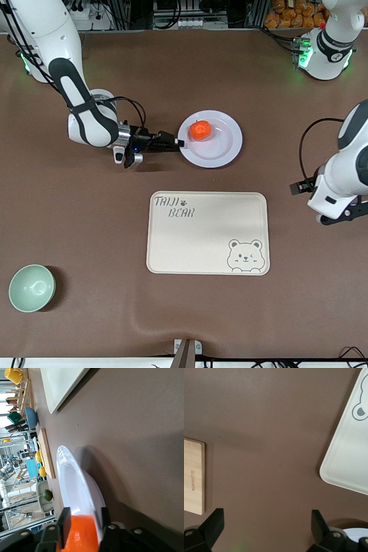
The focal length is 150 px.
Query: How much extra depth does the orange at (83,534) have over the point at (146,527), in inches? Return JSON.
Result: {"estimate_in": 1.4}
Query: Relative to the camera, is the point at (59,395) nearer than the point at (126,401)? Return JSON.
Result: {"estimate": false}
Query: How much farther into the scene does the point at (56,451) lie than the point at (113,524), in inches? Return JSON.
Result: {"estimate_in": 15.7}
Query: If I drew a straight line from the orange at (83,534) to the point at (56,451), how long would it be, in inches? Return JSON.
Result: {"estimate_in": 15.1}
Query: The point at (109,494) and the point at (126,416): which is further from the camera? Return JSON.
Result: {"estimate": "point at (109,494)"}
